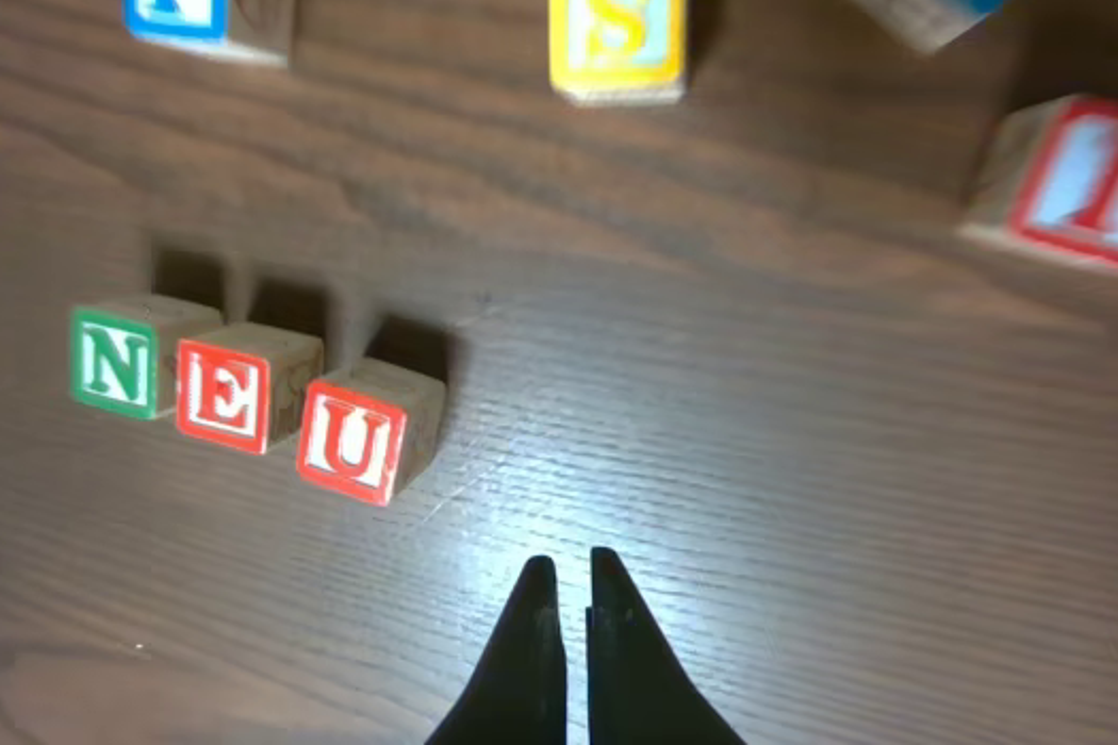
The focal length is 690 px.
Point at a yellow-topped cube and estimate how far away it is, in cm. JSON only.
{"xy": [618, 18], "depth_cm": 15.3}
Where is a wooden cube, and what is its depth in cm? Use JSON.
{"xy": [1102, 167], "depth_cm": 13.9}
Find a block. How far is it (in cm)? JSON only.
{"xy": [126, 330], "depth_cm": 20.1}
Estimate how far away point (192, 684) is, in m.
0.266
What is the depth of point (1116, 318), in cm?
17.0
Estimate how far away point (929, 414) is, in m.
0.185
